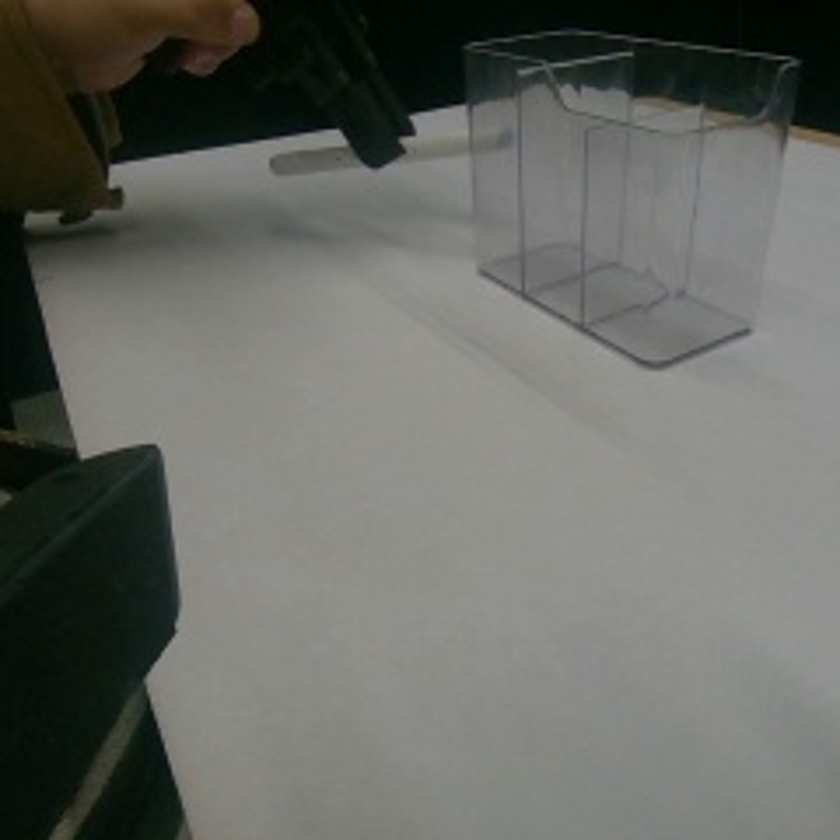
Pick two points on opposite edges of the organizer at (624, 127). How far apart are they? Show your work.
Actual size ≈ 12.6 cm
Edges: (474, 180), (773, 219)
Size in pixels = √((773 - 474)² + (219 - 180)²) = 302 px
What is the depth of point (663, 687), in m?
0.169
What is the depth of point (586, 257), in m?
0.293
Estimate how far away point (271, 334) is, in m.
0.320
